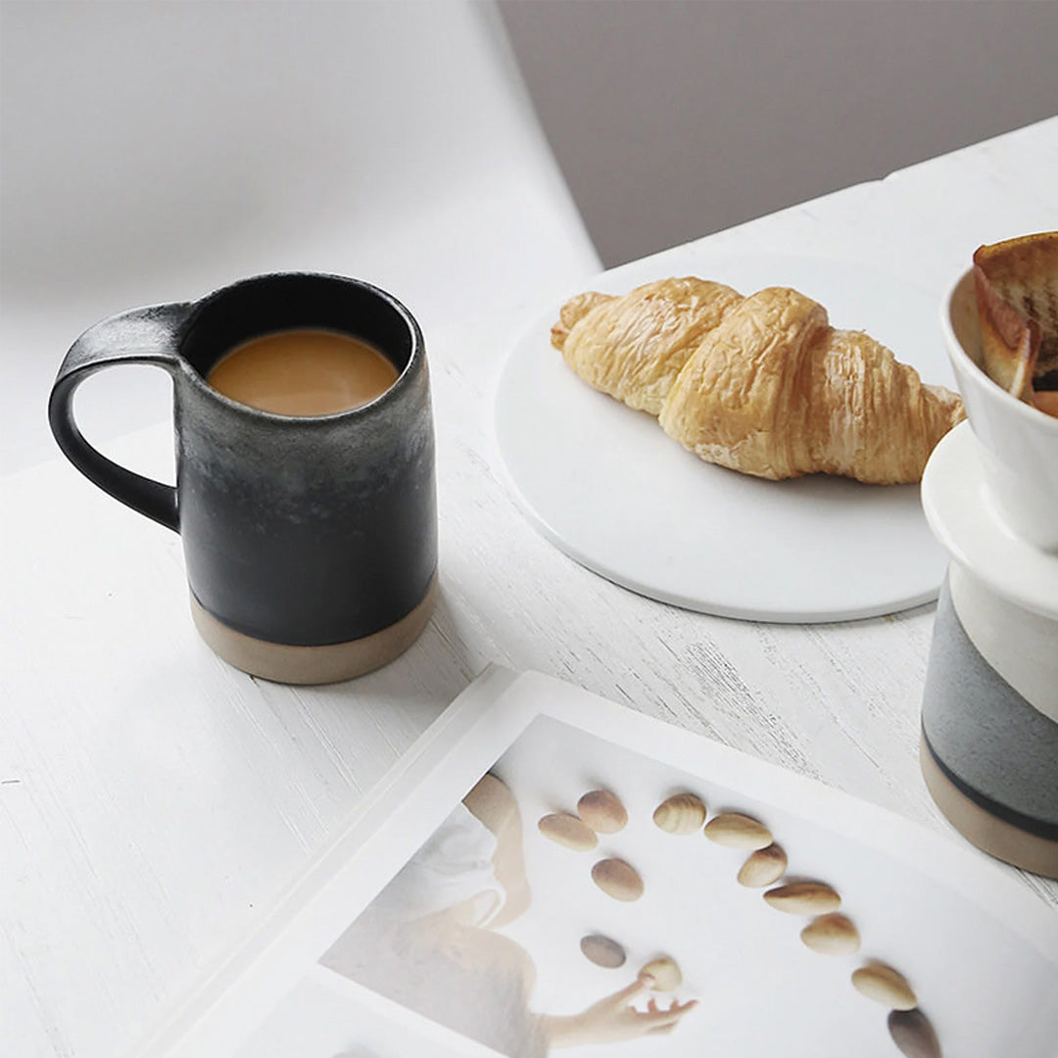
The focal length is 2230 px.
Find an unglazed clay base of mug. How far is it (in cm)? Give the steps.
Pixel: (313, 656)
Edges: (214, 651), (417, 637)
Apparent span = sqrt((417 - 214)**2 + (651 - 637)**2) = 203 px
Physical span ~ 7.2 cm
Distance from the camera = focal length * physical span / apparent span = 2230 * 7.2 / 203 = 79.1 cm
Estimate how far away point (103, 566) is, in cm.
85.2
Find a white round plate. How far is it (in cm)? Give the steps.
Pixel: (708, 504)
Edges: (499, 437), (917, 501)
Apparent span = sqrt((917 - 499)**2 + (501 - 437)**2) = 423 px
Physical span ~ 16.6 cm
Distance from the camera = focal length * physical span / apparent span = 2230 * 16.6 / 423 = 87.5 cm
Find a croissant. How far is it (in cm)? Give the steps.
Pixel: (757, 379)
Edges: (557, 321), (941, 436)
Apparent span = sqrt((941 - 557)**2 + (436 - 321)**2) = 401 px
Physical span ~ 15.7 cm
Distance from the camera = focal length * physical span / apparent span = 2230 * 15.7 / 401 = 87.3 cm
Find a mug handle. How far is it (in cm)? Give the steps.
Pixel: (107, 354)
Edges: (116, 498), (121, 313)
Apparent span = sqrt((121 - 116)**2 + (498 - 313)**2) = 185 px
Physical span ~ 6.2 cm
Distance from the camera = focal length * physical span / apparent span = 2230 * 6.2 / 185 = 74.7 cm
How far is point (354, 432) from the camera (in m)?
0.728
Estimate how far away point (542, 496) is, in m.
0.880
